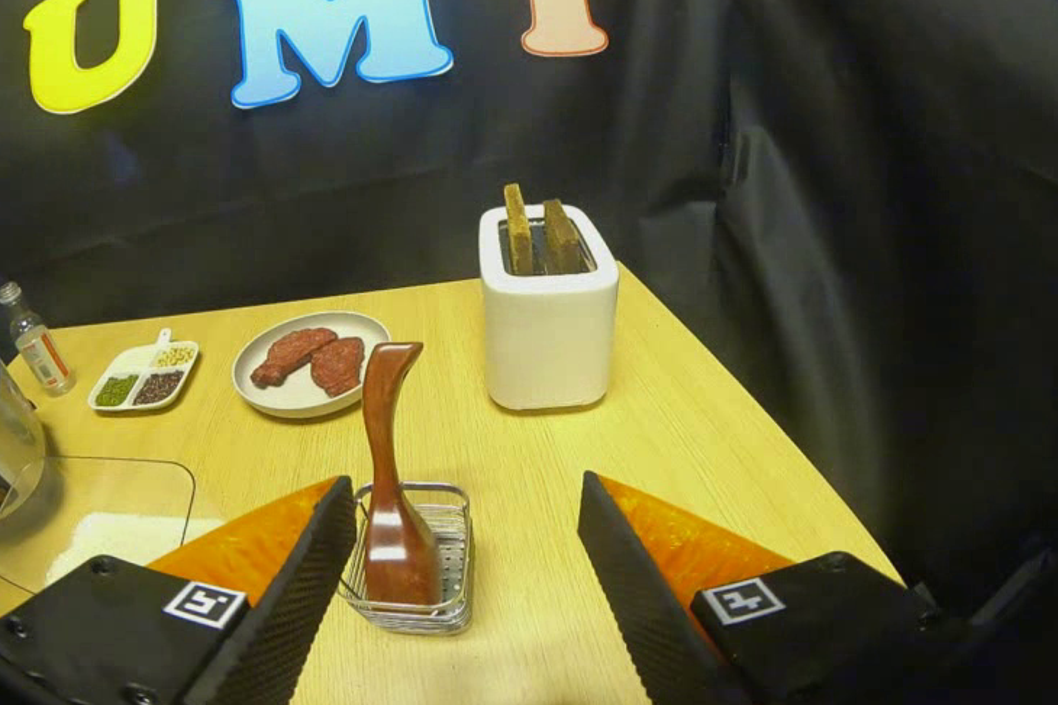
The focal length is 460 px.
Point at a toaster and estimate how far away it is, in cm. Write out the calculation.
Position in the image: (547, 319)
Edges: (485, 310), (615, 304)
Span in pixels = √((615 - 485)² + (310 - 304)²) = 130 px
True span ≈ 11.3 cm
Distance from the camera = focal length · true span / span in pixels = 460 · 11.3 / 130 = 40.0 cm
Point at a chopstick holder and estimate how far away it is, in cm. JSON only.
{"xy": [412, 602], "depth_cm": 20.7}
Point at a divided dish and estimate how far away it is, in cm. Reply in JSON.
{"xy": [147, 376], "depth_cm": 51.0}
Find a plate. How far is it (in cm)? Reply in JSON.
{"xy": [310, 363], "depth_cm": 54.5}
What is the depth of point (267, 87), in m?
0.611
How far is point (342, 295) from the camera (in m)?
0.765
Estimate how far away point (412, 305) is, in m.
0.661
